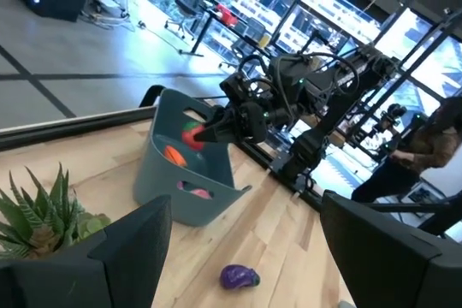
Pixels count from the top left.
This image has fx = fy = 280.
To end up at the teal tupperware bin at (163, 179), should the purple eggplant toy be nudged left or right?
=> left
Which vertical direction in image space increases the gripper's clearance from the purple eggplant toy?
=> up
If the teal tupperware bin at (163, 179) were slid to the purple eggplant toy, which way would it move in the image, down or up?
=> down
